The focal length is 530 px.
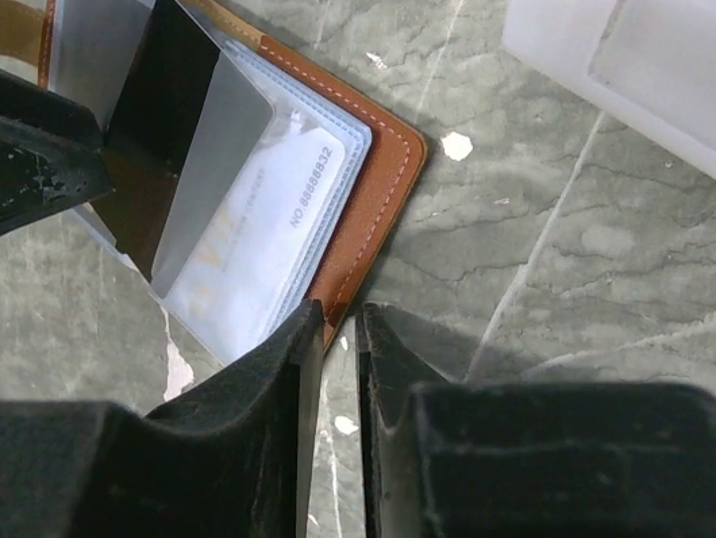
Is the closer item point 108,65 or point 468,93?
point 468,93

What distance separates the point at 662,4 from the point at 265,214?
11.1 centimetres

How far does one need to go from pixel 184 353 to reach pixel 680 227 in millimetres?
173

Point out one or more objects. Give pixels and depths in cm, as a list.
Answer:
- pale numbered card (310, 185): 14.1 cm
- white tray (646, 50): 6.7 cm

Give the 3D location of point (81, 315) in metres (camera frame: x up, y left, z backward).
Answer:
(-0.021, 0.127, -0.244)

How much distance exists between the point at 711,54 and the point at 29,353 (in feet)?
1.06

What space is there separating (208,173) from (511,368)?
0.335 feet

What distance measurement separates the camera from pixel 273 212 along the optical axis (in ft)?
0.49

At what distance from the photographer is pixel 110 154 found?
182 mm

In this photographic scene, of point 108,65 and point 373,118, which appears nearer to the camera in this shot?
point 373,118

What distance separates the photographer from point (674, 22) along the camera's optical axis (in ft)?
0.20

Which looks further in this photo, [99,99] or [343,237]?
[99,99]

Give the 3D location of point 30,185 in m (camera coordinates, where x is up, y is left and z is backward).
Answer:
(0.023, 0.089, -0.143)

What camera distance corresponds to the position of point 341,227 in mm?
143

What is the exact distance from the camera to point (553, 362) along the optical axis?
12.7cm

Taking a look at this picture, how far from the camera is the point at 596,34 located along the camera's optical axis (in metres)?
0.07

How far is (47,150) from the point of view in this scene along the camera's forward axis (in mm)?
141

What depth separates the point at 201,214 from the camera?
165 millimetres
